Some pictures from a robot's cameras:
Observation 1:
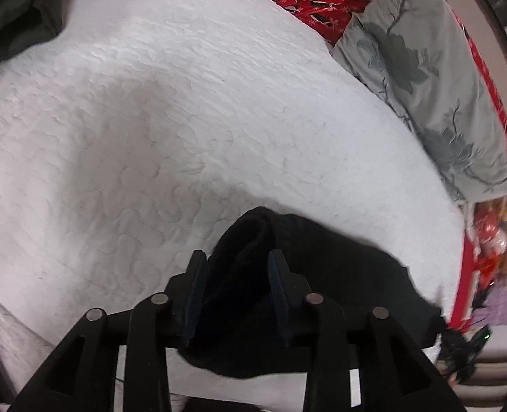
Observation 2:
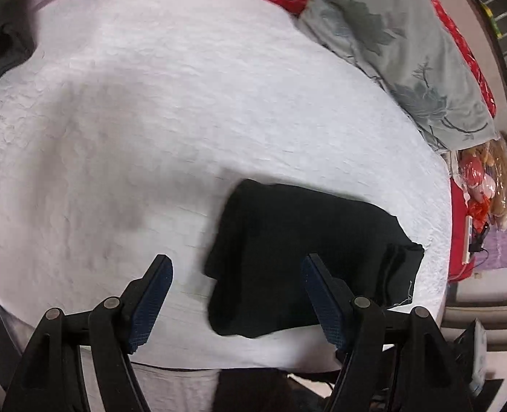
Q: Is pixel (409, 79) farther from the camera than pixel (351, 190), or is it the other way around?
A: pixel (409, 79)
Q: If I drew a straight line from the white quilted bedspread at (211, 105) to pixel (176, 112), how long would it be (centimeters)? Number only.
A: 3.6
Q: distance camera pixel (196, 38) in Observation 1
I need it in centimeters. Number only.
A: 19.5
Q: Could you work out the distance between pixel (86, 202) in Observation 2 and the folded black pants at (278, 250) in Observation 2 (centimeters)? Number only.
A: 16.5
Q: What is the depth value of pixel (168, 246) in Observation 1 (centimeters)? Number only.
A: 15.0
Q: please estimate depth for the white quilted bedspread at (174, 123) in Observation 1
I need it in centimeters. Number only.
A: 16.4
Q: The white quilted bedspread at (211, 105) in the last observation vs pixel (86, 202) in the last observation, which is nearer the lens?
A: pixel (86, 202) in the last observation
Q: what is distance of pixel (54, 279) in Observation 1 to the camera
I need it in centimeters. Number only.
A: 11.2
